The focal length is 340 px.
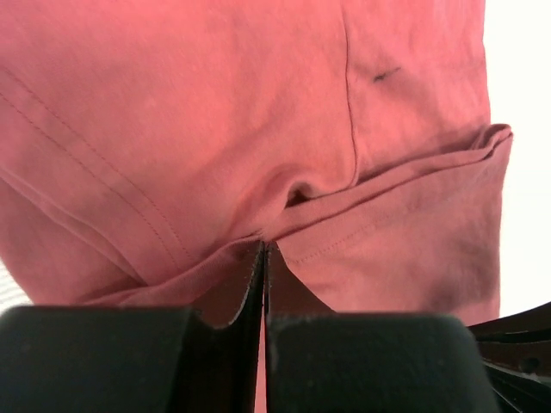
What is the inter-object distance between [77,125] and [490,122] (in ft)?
0.710

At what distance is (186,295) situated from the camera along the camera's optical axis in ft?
0.460

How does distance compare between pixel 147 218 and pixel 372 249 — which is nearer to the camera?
pixel 147 218

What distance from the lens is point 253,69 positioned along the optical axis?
0.449 ft

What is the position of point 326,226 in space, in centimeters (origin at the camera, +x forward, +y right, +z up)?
(16.3, 2.2, -0.8)

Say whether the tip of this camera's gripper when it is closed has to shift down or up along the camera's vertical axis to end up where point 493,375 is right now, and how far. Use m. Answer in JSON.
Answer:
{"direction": "down", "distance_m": 0.060}

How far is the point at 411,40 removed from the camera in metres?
0.170

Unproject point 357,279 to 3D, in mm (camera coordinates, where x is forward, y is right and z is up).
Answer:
(186, 42, -39)

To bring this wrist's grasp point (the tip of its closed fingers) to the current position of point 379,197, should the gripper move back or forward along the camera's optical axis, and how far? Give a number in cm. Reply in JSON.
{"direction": "forward", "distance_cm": 2.0}

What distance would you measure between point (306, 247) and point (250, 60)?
0.086m

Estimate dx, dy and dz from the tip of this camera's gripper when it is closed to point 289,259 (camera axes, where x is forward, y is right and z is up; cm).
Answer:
(1.2, 1.2, 0.0)

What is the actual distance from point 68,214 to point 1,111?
0.038 meters

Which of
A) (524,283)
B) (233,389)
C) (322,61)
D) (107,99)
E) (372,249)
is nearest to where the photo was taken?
(233,389)

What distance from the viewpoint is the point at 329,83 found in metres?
0.150

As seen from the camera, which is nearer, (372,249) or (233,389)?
(233,389)

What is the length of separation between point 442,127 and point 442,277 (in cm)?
9.3

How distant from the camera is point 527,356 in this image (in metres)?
0.150

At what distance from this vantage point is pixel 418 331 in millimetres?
34

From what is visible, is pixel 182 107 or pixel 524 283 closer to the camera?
pixel 182 107

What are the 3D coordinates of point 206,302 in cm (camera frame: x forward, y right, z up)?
(8.3, -1.9, -2.3)

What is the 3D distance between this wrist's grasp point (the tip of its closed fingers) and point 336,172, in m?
0.055

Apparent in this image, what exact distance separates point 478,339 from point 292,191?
0.431ft

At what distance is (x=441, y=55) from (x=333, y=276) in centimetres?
13.2

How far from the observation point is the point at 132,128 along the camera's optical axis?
0.120 meters

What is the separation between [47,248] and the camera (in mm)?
125

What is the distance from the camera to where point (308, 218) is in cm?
16.1

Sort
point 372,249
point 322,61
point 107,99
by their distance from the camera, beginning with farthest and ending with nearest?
point 372,249 → point 322,61 → point 107,99
